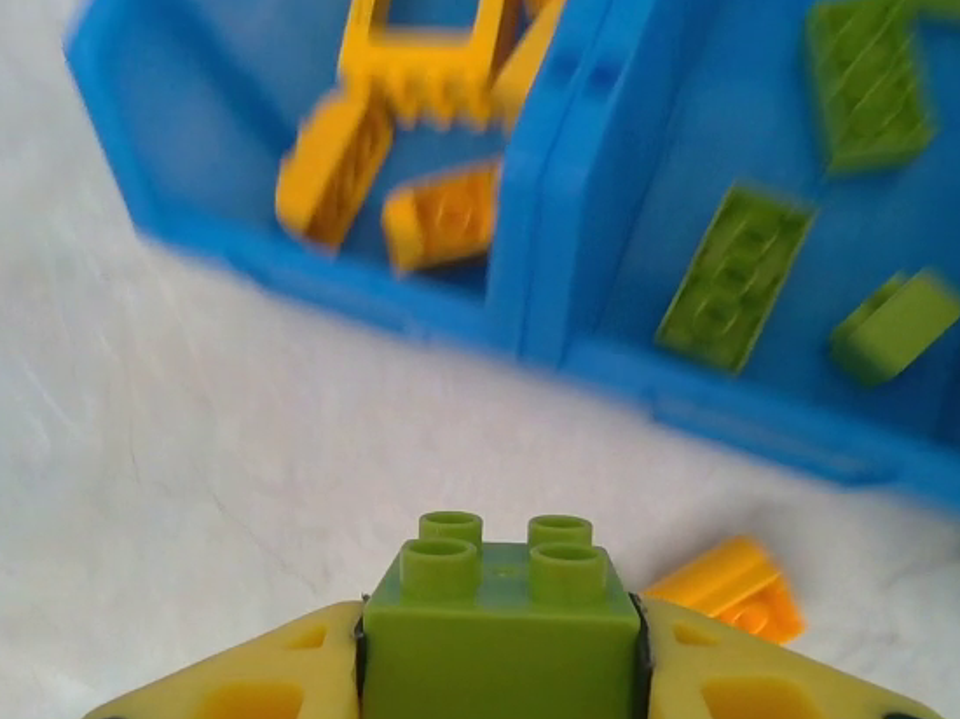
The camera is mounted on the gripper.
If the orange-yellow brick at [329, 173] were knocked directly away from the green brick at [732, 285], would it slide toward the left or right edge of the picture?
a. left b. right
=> a.
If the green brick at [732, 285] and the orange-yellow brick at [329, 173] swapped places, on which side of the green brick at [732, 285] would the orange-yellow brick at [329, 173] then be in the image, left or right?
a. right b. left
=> a.
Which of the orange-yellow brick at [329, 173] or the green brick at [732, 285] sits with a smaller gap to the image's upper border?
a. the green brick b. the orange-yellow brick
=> b.
